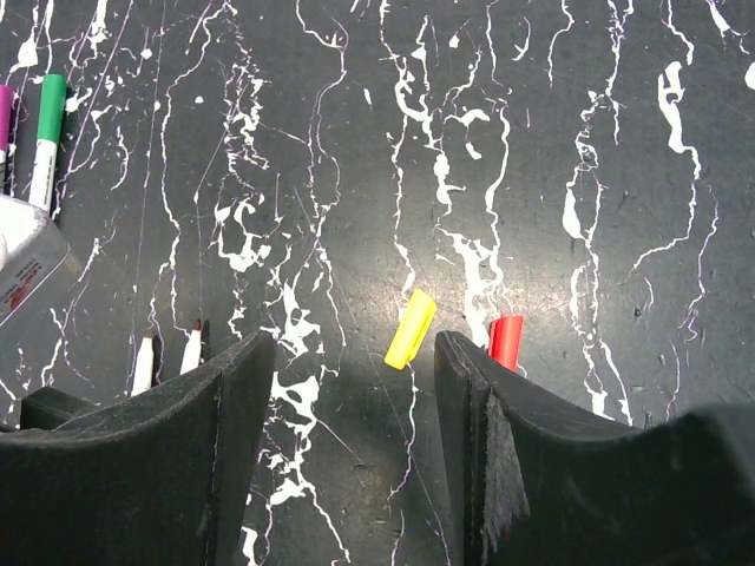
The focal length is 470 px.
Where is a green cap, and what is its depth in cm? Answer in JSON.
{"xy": [53, 85], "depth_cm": 27.7}
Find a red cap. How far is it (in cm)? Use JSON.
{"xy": [504, 329], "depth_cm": 23.4}
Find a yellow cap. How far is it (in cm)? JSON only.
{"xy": [420, 309], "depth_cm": 23.9}
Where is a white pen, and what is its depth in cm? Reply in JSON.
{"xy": [145, 359], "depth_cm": 25.5}
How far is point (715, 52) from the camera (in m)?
0.252
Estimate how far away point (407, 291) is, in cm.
25.1
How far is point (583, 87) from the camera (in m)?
0.257
